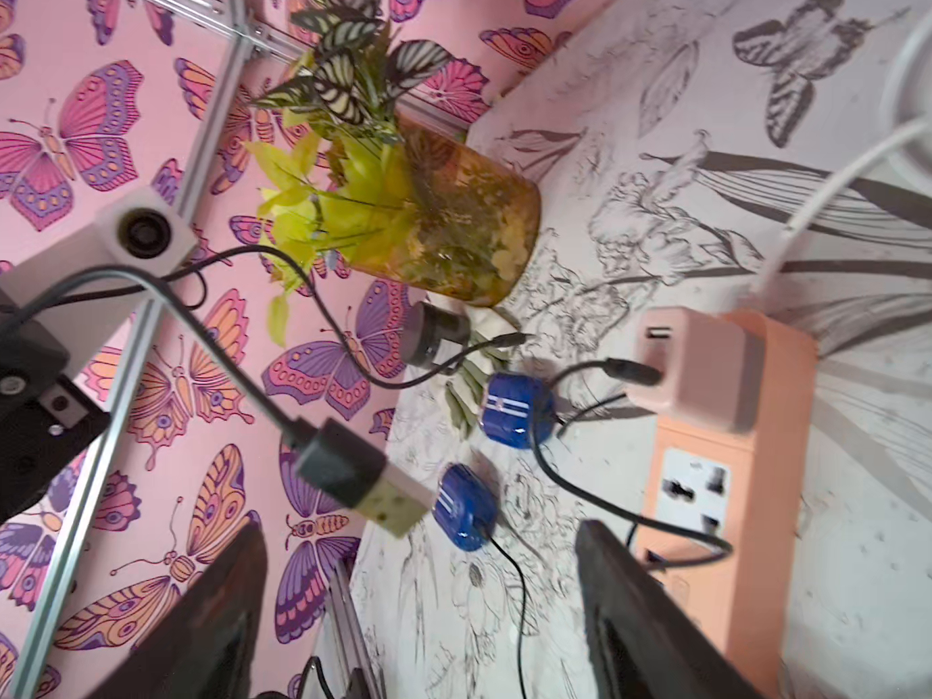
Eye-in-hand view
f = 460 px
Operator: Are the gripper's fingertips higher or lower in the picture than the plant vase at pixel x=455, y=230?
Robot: In the picture, the gripper's fingertips appear lower than the plant vase at pixel x=455, y=230.
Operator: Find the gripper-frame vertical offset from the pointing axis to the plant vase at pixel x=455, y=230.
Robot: It's 0.060 metres down.
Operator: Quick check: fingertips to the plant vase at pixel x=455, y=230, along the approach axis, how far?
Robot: 0.354 metres ahead.
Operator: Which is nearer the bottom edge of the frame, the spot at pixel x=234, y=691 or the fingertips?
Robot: The spot at pixel x=234, y=691 is nearer the bottom of the frame than the fingertips.
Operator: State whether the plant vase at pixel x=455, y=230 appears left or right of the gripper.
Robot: From what I can see, right.
